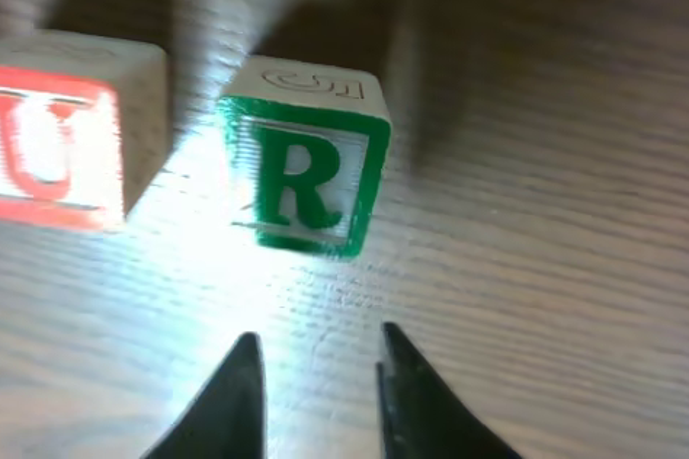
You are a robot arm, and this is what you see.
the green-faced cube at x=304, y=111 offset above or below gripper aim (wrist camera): 2.0 inches up
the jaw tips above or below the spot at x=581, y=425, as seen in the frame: above
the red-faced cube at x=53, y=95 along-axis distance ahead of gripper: 0.3 inches
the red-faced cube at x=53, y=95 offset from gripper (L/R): 1.7 inches left
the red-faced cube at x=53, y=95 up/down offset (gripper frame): 2.1 inches up
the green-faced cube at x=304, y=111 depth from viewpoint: 3.0 inches
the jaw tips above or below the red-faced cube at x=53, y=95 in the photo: below
